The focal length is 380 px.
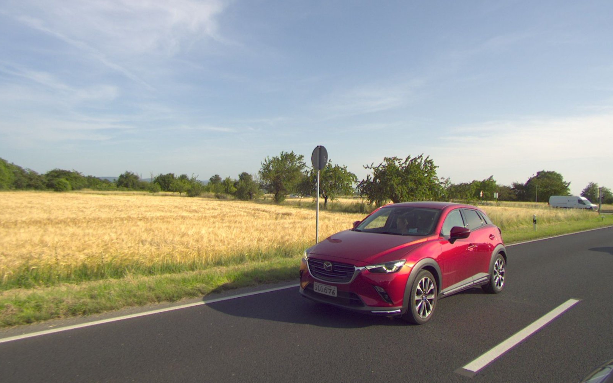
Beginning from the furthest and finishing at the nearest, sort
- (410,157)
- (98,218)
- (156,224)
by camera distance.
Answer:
(410,157) → (98,218) → (156,224)

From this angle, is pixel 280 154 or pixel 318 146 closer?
pixel 318 146

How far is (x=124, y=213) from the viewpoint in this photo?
20.6 meters

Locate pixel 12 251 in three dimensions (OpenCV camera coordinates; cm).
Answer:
(-653, 127, 796)

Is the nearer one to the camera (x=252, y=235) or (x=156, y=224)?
(x=252, y=235)

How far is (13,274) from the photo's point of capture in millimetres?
7105

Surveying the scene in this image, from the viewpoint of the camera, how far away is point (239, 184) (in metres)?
60.0

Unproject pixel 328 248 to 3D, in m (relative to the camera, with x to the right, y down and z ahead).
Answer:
(0.31, 0.78, 5.42)

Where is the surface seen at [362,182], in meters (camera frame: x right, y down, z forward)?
(5.10, -0.80, 35.84)

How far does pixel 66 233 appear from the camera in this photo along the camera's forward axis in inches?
445

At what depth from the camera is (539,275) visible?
8239 mm

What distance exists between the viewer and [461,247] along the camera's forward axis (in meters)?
5.60

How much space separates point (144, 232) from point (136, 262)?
11.1ft

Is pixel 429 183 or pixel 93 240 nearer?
pixel 93 240

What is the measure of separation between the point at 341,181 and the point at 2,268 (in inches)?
1427

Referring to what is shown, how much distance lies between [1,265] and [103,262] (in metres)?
1.86

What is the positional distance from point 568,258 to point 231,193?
65.1 meters

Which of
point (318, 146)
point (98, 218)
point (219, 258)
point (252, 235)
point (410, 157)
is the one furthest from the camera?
point (410, 157)

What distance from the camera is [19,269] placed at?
7.25 meters

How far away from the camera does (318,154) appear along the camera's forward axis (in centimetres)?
971

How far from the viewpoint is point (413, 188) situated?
110 feet

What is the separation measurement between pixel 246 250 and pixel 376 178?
27.5 m

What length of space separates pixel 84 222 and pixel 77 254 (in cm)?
995
